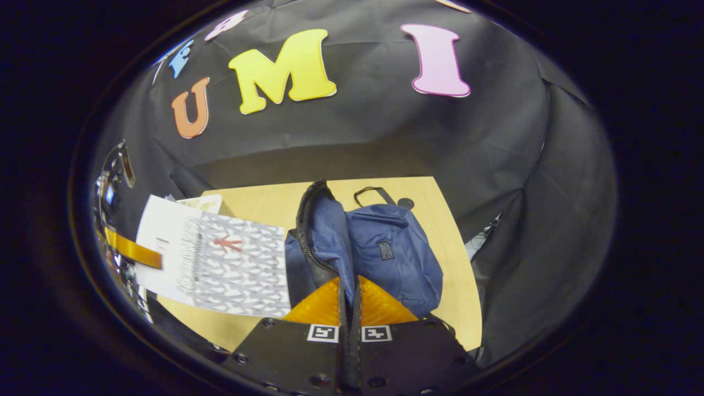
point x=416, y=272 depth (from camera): 36cm.
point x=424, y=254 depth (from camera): 39cm.
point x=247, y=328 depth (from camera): 32cm.
